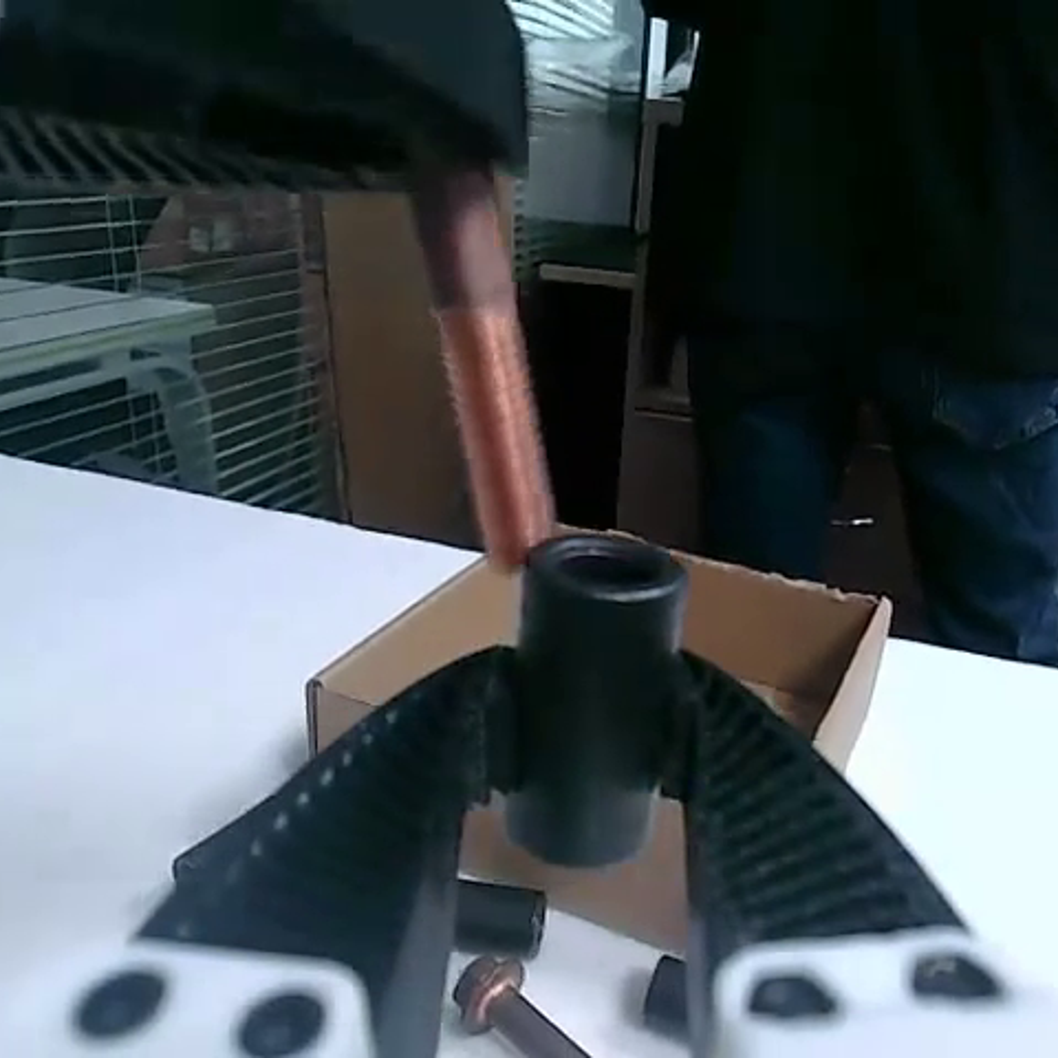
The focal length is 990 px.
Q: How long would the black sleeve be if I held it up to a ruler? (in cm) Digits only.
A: 4
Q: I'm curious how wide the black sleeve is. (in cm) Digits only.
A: 2
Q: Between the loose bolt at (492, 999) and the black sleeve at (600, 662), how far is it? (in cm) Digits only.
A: 19
